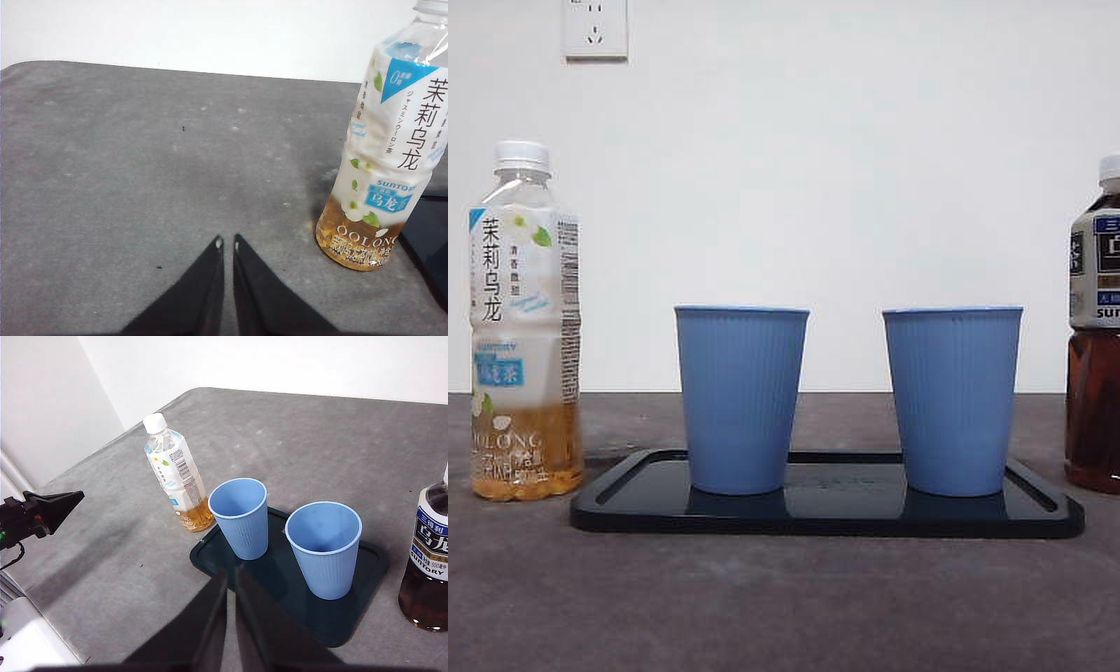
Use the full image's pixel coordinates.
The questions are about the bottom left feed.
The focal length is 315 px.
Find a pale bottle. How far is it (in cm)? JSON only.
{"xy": [176, 473], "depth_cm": 46.7}
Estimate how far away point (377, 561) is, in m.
0.426
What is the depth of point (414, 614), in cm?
34.8
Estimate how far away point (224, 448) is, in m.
0.746
